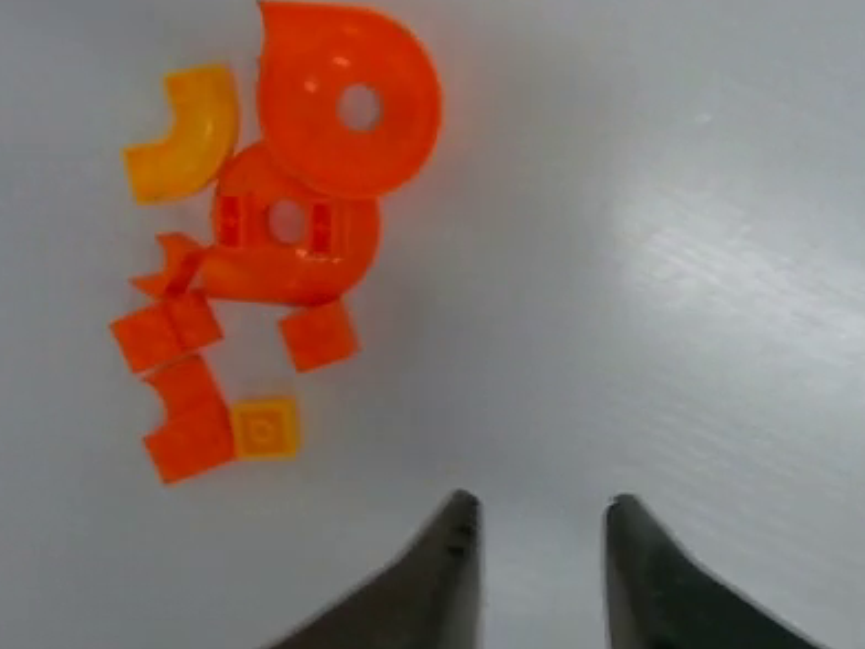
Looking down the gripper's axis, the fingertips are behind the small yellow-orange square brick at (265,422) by 7.4 centimeters.
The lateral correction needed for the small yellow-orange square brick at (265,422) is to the left.
